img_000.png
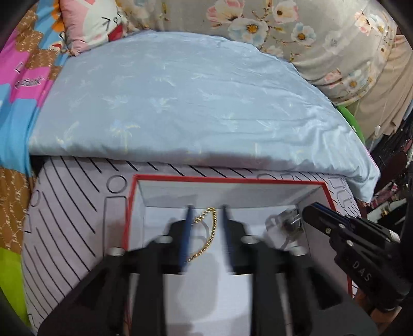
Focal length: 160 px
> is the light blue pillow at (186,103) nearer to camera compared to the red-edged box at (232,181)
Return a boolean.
false
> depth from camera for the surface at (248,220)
0.187 metres
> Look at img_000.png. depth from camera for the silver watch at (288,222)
0.184 metres
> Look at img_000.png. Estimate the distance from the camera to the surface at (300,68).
0.750 metres
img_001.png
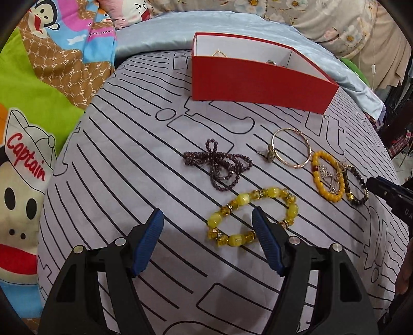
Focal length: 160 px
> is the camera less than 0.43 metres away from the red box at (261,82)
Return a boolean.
true
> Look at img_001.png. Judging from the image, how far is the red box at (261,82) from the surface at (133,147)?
0.174 metres
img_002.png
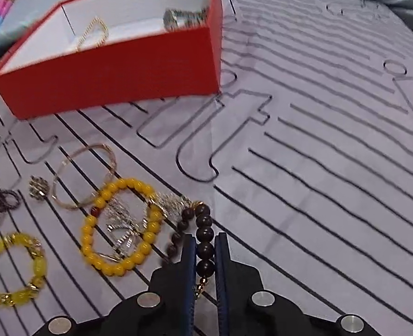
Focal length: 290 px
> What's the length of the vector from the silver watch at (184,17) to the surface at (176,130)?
0.181 metres
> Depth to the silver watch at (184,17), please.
0.318 metres
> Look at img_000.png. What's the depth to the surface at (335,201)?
0.245 metres
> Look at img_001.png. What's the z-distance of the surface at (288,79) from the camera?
0.167 metres
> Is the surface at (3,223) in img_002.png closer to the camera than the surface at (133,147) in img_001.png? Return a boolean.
false
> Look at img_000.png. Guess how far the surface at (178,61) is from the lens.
0.358 metres
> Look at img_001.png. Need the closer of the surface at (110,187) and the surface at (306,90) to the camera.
the surface at (110,187)
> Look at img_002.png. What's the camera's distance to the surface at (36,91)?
0.238 metres
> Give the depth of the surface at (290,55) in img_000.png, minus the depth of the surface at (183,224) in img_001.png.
0.591 metres
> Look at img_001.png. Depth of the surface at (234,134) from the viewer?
0.176 metres
